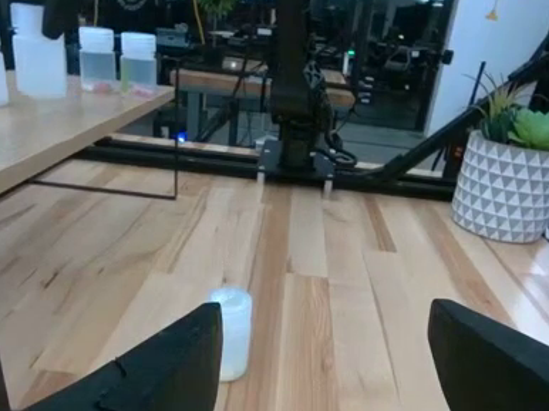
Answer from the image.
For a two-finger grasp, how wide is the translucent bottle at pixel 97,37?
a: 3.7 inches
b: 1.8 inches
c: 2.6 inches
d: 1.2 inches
d
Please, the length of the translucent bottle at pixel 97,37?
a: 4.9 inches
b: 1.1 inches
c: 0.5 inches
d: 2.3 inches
d
